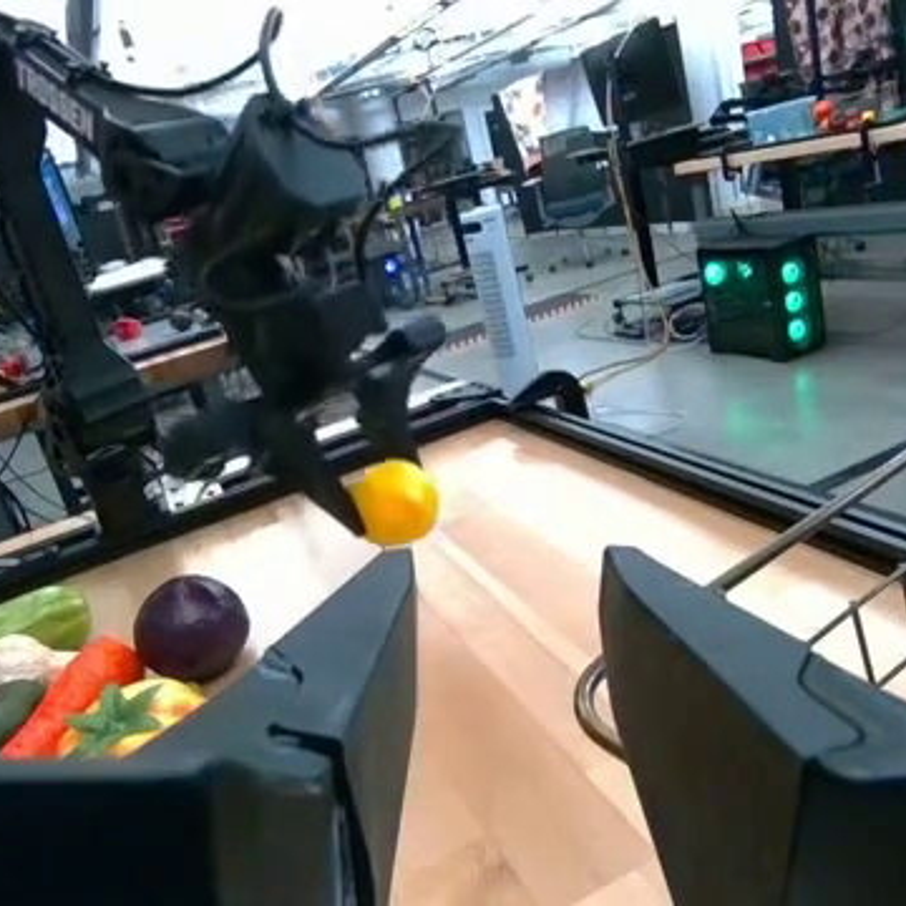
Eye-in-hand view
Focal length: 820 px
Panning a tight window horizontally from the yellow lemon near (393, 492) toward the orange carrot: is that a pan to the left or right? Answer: left
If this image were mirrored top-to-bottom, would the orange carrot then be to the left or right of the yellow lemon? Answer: left
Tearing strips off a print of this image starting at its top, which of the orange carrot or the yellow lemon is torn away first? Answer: the yellow lemon
